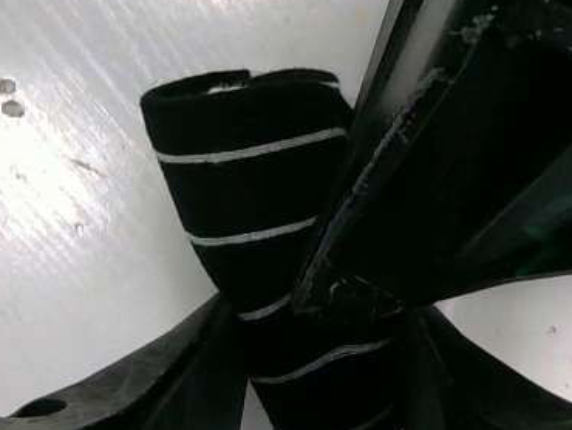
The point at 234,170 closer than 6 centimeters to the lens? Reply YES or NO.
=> NO
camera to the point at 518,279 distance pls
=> 10.9 centimeters
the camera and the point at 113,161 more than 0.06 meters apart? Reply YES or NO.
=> YES
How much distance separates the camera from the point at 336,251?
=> 11.2 centimeters
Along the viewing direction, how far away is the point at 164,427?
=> 7.8 centimeters
